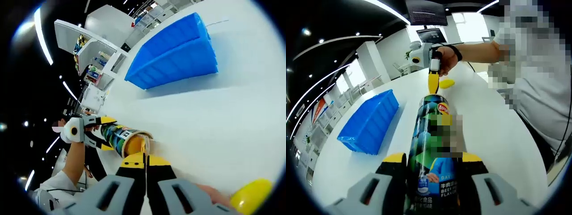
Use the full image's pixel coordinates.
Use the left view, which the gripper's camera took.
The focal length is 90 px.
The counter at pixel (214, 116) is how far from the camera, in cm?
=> 10.9
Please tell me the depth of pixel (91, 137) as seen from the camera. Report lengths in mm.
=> 253
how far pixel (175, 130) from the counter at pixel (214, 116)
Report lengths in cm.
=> 7.2
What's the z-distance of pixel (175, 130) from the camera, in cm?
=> 15.6
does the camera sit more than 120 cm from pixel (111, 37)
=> Yep.
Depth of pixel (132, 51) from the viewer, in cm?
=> 86.8
